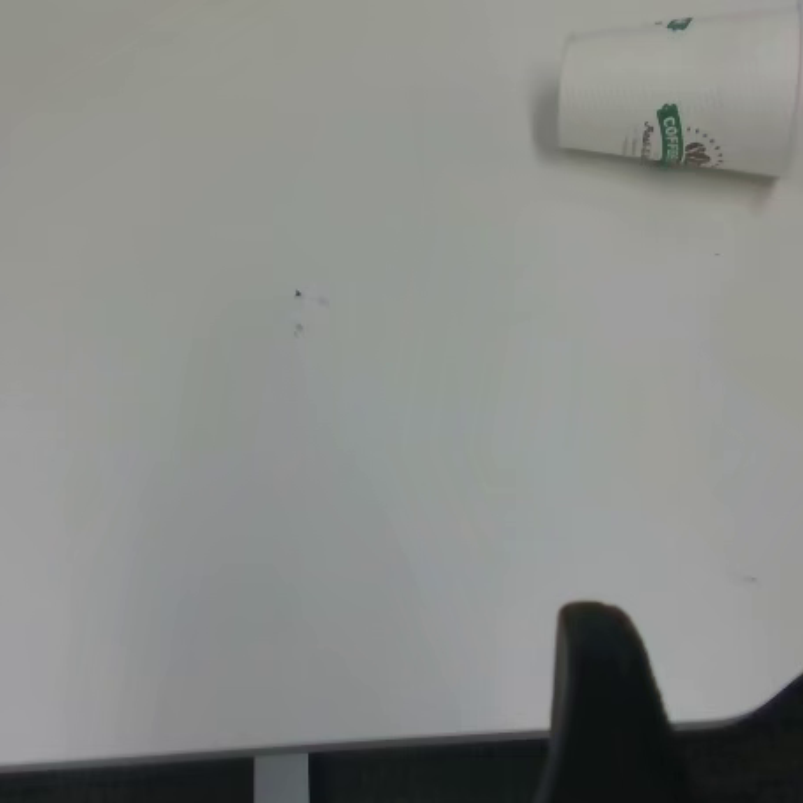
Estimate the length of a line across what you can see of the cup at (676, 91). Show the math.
Real size ~ 11.8 cm
Edges: (560, 91), (800, 91)
Apparent size = 800 - 560 = 240 px
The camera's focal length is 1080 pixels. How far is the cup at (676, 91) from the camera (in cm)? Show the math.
Depth = focal length * real size / apparent size = 1080 * 11.8 / 240 = 53.1 cm
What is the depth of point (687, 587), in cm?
48.9
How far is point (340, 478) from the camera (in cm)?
51.7
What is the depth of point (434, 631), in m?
0.481
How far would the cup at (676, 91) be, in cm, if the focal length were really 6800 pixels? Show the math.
Depth = focal length * real size / apparent size = 6800 * 11.8 / 240 = 334.3 cm
